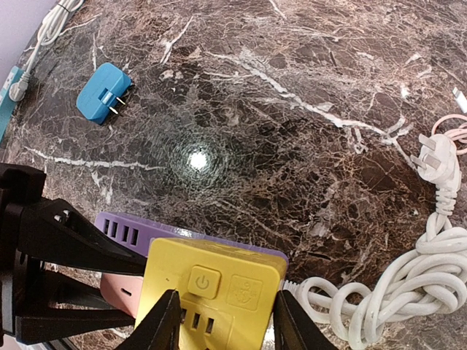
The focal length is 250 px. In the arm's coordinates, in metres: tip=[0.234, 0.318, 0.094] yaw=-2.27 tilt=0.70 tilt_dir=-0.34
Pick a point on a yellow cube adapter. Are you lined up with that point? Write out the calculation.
Yellow cube adapter: at (228, 284)
Spot straight below the gripper: (227, 302)
Offset right in the image: about 0.001 m
Offset up in the image: about 0.008 m
Image right, in the arm's axes = (cos(yaw), sin(yaw)) = (cos(-2.27), sin(-2.27)) = (-0.644, -0.765)
Image up, in the arm's axes = (-sin(yaw), cos(yaw)) = (0.765, -0.644)
Move = offset right * image right + offset up * image up = 0.001 * (-0.644, -0.765) + 0.008 * (0.765, -0.644) = (0.005, -0.006) m
New position = tip + move = (0.234, 0.318) + (0.005, -0.006) = (0.239, 0.312) m
Distance to move = sqrt(0.005^2 + (-0.006)^2) = 0.008 m
Lined up (within 0.02 m)? 0.008 < 0.02, so yes
